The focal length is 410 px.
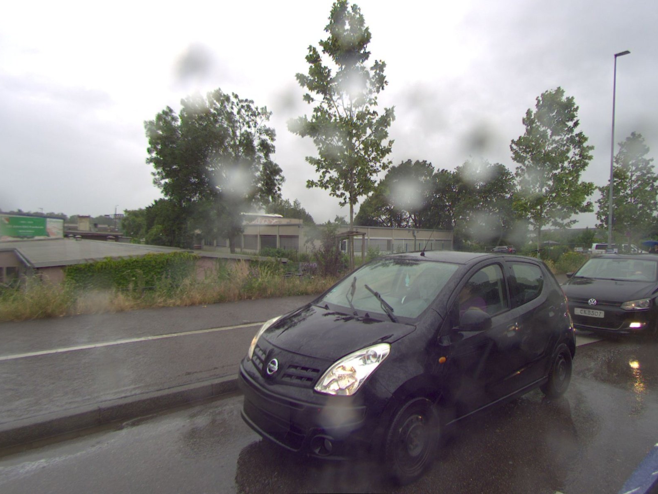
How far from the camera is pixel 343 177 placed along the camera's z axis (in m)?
12.4

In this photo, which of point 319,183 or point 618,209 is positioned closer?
point 319,183

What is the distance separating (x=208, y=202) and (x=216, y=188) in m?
1.97

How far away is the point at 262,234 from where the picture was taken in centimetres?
5397

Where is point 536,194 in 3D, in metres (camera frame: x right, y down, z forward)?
(9.69, -2.37, 18.76)

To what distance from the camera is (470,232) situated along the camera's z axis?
61.4 meters

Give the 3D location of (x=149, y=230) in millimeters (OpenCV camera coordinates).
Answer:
(-25157, -2235, 58223)

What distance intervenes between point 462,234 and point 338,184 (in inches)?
2010

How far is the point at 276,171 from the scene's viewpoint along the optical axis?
3841 centimetres

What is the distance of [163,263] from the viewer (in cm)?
1901

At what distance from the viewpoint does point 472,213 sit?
231 feet

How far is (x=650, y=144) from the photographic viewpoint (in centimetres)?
2671

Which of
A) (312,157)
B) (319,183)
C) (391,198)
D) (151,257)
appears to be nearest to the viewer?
(319,183)

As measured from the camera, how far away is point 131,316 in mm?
6868

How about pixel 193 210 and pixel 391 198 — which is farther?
pixel 391 198

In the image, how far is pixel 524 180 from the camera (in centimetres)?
1976

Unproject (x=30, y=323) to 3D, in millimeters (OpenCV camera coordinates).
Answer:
(-4425, 1090, 6205)

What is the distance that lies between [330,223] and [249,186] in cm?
1271

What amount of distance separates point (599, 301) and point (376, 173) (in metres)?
7.48

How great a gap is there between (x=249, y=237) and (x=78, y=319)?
2008 inches

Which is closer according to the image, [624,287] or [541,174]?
[624,287]

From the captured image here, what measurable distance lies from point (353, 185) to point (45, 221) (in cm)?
4729

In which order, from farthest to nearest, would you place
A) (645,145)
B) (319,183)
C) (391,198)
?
(391,198), (645,145), (319,183)
